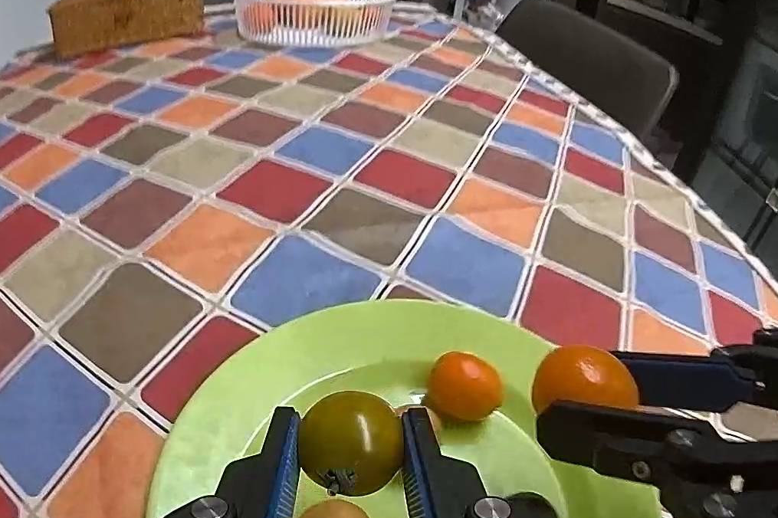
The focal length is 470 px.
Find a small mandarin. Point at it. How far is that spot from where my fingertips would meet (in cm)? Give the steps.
Where the fingertips would meet: at (348, 425), depth ~ 13.1 cm
Small mandarin: at (464, 385), depth ~ 19.9 cm
Ahead = object depth - fingertip depth = 19.9 - 13.1 = 6.8 cm
Right of the fingertips ~ 5.0 cm
Down from the fingertips ~ 0.1 cm
Distance = sqrt(ahead**2 + right**2 + down**2) = sqrt(6.8**2 + 5.0**2 + 0.1**2) = 8.4 cm
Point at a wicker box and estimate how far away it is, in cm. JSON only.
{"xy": [126, 15], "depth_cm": 56.7}
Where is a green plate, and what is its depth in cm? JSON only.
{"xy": [202, 440], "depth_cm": 18.2}
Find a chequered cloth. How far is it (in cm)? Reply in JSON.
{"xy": [202, 211], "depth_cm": 31.5}
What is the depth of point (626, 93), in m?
0.50
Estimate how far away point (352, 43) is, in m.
0.61
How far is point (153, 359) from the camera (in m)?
0.23
